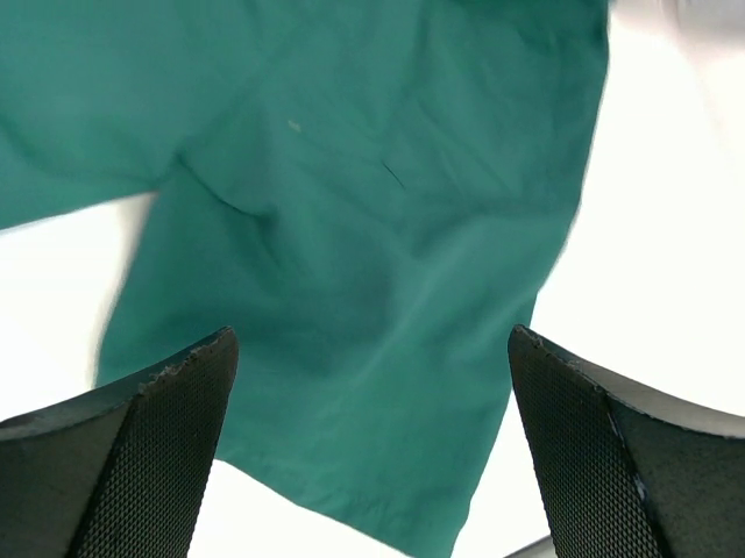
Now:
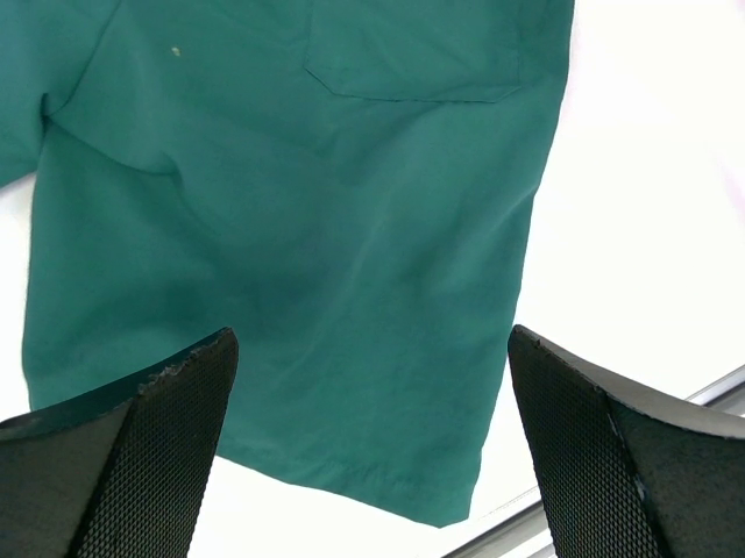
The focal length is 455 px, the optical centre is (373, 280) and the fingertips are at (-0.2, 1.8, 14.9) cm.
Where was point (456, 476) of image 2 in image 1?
[447, 519]
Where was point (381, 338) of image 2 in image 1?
[403, 389]
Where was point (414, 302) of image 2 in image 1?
[435, 364]
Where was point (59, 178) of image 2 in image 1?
[173, 205]
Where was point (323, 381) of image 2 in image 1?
[350, 417]
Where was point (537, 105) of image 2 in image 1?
[552, 226]
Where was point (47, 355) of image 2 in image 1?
[123, 348]
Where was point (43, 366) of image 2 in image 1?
[118, 358]
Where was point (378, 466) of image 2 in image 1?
[381, 502]
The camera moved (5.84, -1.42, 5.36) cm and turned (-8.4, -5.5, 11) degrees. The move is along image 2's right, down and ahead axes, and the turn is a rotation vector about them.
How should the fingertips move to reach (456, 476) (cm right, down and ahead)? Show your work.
In image 1: (447, 519)
Lens distortion: small
Corrected for the turn = (447, 519) rotated by (8.4, 5.5, -11) degrees = (523, 423)
Shift in x = 523 - 456 = 67 px
Pixels from centre = 523 - 373 = 150 px
Depth = (focal length * move right - pixels from centre * move ahead) / shift = (455 * 5.84 - 150 * 5.36) / 67 = (2657.2 - 804) / 67 = 1853.2 / 67 = 27.7 cm
Right of the camera = (x - centre x) * depth / focal length = (456 - 373) * 27.7 / 455 = 5.1 cm
Down from the camera = (y - centre y) * depth / focal length = (476 - 280) * 27.7 / 455 = 11.9 cm
From the fingertips = (right, down, depth) - fingertips = (5.1, 11.9, 27.7) - (-0.2, 1.8, 14.9) = (5.3, 10.1, 12.8) cm
Between the fingers? no
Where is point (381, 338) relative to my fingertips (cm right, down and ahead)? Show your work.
In image 1: (403, 389)
Lens distortion: small
Corrected for the turn = (403, 389) rotated by (8.4, 5.5, -11) degrees = (460, 310)
Shift in x = 460 - 381 = 79 px
Pixels from centre = 460 - 373 = 87 px
Depth = (focal length * move right - pixels from centre * move ahead) / shift = (455 * 5.84 - 87 * 5.36) / 79 = (2657.2 - 466.32) / 79 = 2190.88 / 79 = 27.7 cm
Right of the camera = (x - centre x) * depth / focal length = (381 - 373) * 27.7 / 455 = 0.5 cm
Down from the camera = (y - centre y) * depth / focal length = (338 - 280) * 27.7 / 455 = 3.5 cm
From the fingertips = (right, down, depth) - fingertips = (0.5, 3.5, 27.7) - (-0.2, 1.8, 14.9) = (0.7, 1.7, 12.8) cm
Between the fingers? no
